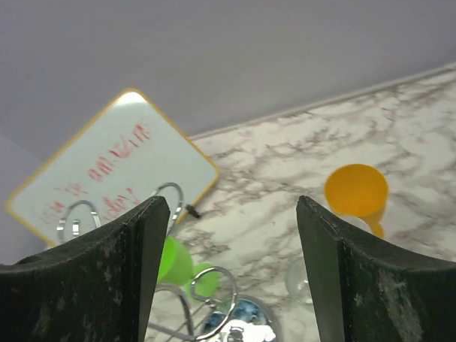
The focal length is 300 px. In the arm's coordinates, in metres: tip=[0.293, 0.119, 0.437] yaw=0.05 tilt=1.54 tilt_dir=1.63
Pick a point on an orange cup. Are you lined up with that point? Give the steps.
Orange cup: at (355, 188)
Going straight down, the gripper lands at: (336, 332)
Gap right in the image ≈ 0.077 m
Gap up in the image ≈ 0.152 m
Image right, in the arm's axes = (cos(yaw), sin(yaw)) = (cos(0.05), sin(0.05)) = (0.999, 0.050)
Image up, in the arm's axes = (-sin(yaw), cos(yaw)) = (-0.050, 0.999)
Move = gap right * image right + gap up * image up = 0.077 * (0.999, 0.050) + 0.152 * (-0.050, 0.999) = (0.069, 0.156) m
New position = tip + move = (0.293, 0.119) + (0.069, 0.156) = (0.362, 0.275) m
Length of the move = sqrt(0.069^2 + 0.156^2) = 0.171 m
Lined up (within 0.02 m)? 0.171 >= 0.02, so no
